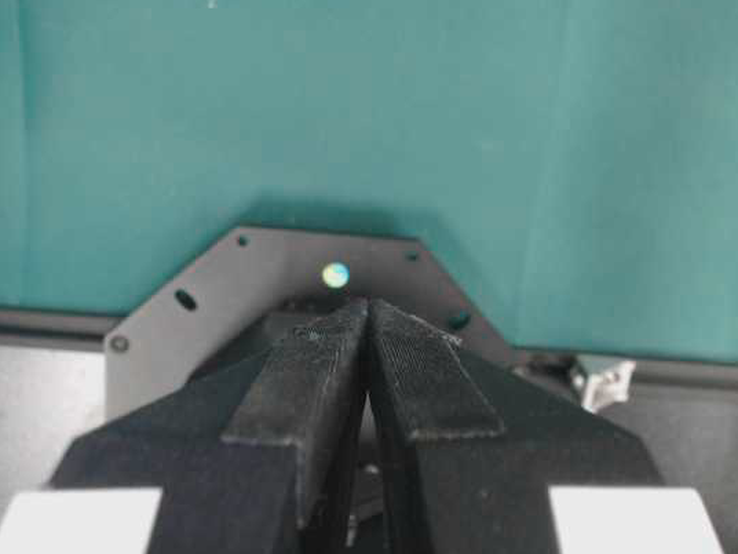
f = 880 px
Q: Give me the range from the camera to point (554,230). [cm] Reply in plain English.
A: I'd say 43.1 cm.
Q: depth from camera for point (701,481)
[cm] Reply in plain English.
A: Approximately 48.0 cm.
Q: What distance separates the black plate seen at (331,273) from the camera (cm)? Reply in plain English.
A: That's 42.3 cm.
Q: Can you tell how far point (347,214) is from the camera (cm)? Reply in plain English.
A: Looks like 42.5 cm.
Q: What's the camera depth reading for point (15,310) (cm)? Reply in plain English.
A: Roughly 43.7 cm from the viewpoint.
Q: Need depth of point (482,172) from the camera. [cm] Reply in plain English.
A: Depth: 42.0 cm.
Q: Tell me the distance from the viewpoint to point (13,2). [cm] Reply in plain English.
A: It's about 38.9 cm away.
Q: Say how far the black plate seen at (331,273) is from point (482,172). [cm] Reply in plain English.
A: Around 8.7 cm.
